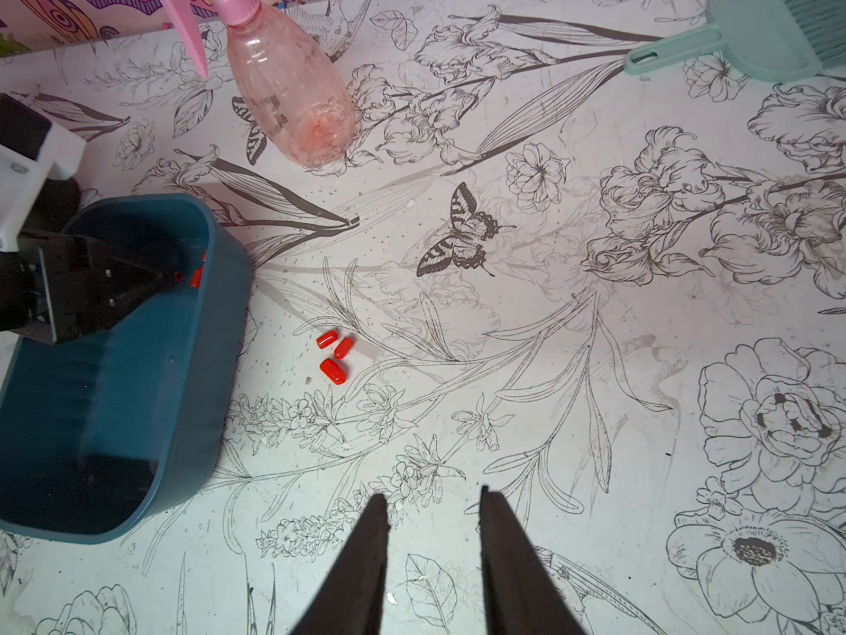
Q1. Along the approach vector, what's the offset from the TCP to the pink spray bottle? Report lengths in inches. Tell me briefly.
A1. The pink spray bottle: 10.6 inches.

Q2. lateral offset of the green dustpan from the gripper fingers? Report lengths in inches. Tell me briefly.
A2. 10.6 inches to the right, more or less.

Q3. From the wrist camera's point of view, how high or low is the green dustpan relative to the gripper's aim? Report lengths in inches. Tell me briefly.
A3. 6.0 inches up in the tool frame.

